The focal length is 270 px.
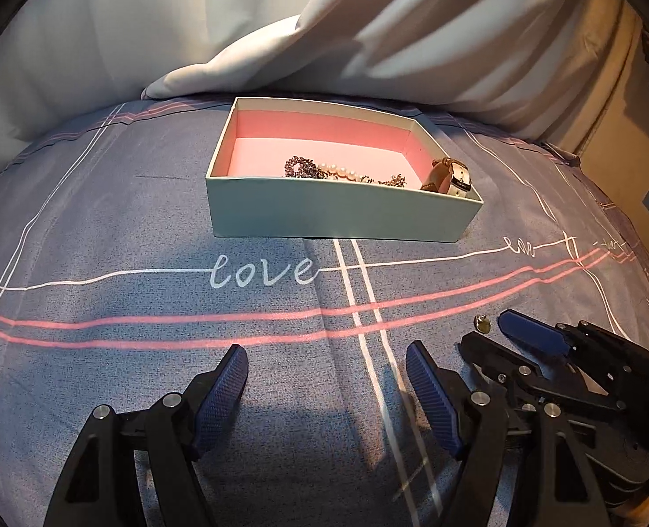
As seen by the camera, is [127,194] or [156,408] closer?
[156,408]

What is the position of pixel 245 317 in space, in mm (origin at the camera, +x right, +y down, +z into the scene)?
(-42, 28, 137)

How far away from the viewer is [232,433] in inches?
3.84

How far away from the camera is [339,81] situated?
1.067 ft

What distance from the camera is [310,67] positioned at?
0.309m

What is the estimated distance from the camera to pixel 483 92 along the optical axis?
0.366 m

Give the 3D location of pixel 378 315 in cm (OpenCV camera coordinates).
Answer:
(3.2, 3.0, 15.6)

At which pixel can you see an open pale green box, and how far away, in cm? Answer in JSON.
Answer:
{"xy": [327, 206], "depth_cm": 16.6}

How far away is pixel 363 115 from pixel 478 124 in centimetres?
37.8

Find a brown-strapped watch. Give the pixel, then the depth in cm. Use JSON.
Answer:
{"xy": [452, 178], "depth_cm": 17.9}

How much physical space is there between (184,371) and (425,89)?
0.475 meters

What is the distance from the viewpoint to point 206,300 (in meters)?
0.137

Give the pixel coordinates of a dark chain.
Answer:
(301, 168)

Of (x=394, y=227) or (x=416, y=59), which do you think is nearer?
(x=394, y=227)

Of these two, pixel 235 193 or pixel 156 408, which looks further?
pixel 235 193

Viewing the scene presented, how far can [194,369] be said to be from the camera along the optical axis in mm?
112

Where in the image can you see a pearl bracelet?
(341, 171)

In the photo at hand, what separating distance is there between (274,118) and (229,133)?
0.238 feet

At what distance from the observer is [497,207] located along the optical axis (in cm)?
25.1

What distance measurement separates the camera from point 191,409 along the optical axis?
0.069 meters

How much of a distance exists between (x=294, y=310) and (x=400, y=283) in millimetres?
73
